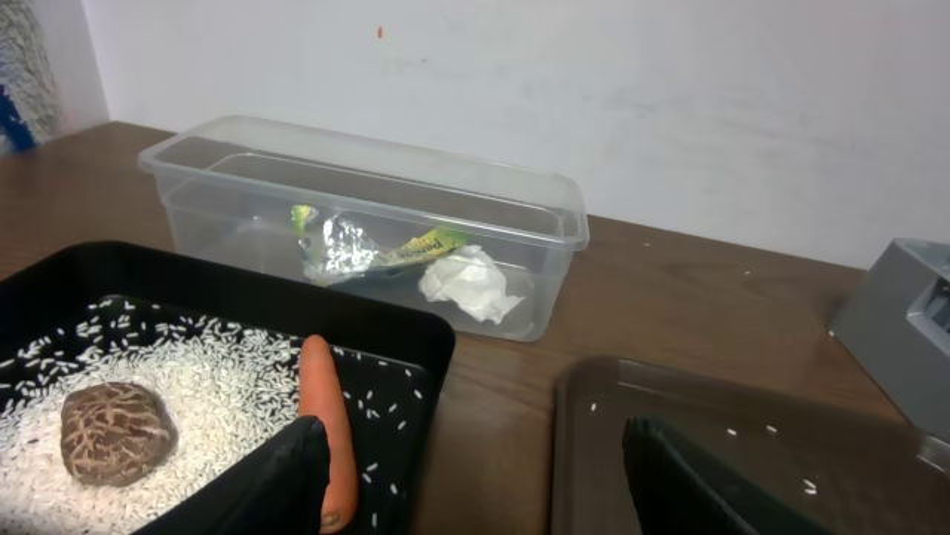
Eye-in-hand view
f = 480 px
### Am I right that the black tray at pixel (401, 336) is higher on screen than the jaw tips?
Yes.

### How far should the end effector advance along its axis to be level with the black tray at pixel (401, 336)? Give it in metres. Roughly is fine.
Around 0.21 metres to go.

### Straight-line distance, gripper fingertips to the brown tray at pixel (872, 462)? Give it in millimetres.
About 374 millimetres straight-line.

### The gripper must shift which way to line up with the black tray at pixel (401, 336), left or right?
Pretty sure it's left.

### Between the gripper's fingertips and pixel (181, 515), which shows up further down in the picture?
Pixel (181, 515) is further down in the picture.

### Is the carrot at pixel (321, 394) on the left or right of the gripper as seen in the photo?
It's left for the carrot at pixel (321, 394).

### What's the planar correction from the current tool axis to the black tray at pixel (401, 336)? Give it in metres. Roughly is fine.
Go 0.05 metres to the left and 0.12 metres down.

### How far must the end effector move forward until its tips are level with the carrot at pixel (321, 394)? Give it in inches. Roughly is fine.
6 inches.

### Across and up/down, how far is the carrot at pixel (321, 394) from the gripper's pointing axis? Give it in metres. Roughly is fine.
To center the carrot at pixel (321, 394) on the tool axis, the gripper moves 0.09 metres to the left and 0.11 metres down.

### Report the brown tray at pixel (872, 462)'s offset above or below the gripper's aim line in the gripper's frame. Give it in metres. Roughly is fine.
The gripper's vertical error to the brown tray at pixel (872, 462), expressed in its own frame, is 0.19 metres down.

